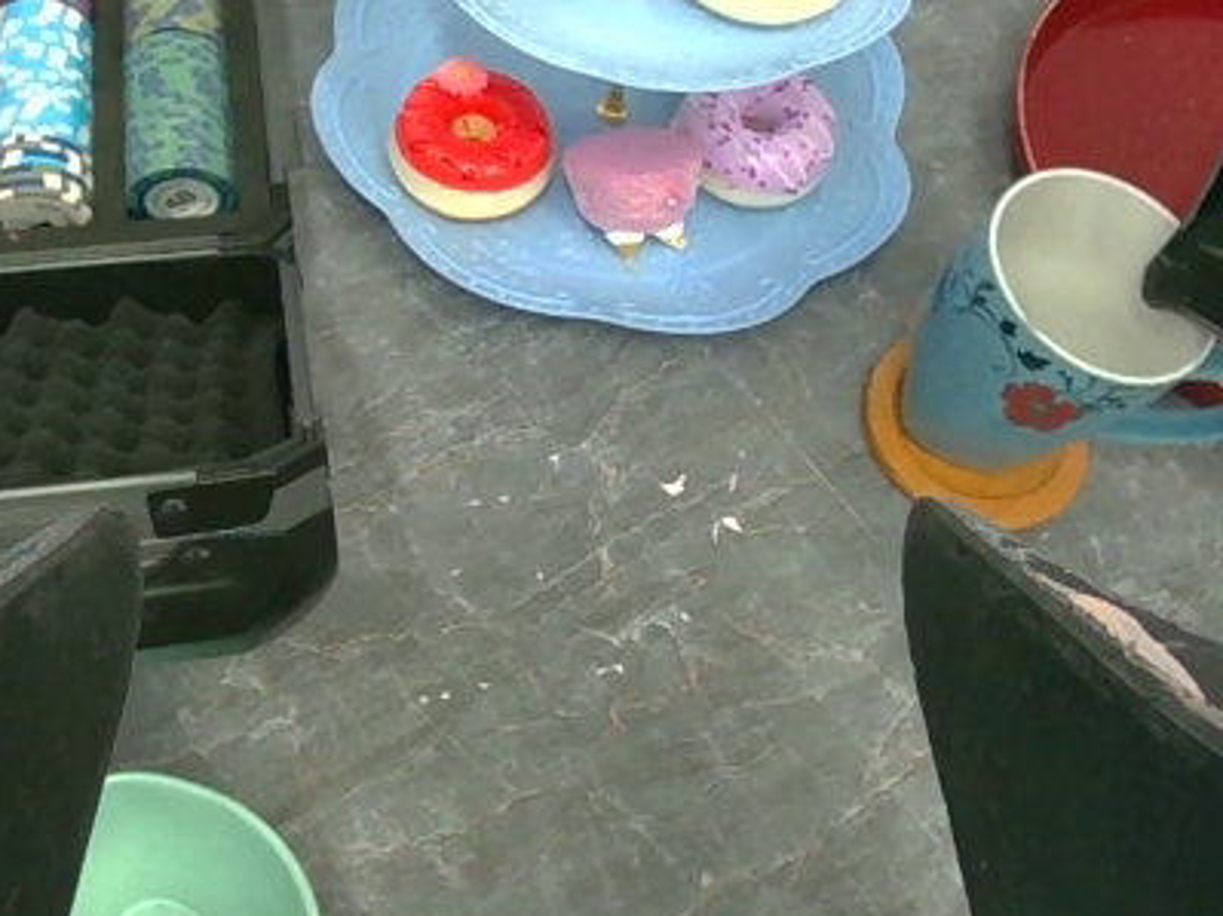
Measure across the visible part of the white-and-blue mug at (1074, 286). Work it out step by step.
True span ~ 9.2 cm
Edges: (1059, 168), (1094, 439)
Span in pixels = sqrt((1094 - 1059)**2 + (439 - 168)**2) = 273 px
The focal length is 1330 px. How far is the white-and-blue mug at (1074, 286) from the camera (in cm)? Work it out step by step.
Distance from the camera = focal length * true span / span in pixels = 1330 * 9.2 / 273 = 44.8 cm
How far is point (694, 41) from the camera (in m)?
0.47
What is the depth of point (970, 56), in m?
0.64
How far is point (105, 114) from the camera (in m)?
0.50
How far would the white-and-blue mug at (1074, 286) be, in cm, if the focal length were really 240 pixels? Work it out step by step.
Distance from the camera = focal length * true span / span in pixels = 240 * 9.2 / 273 = 8.1 cm
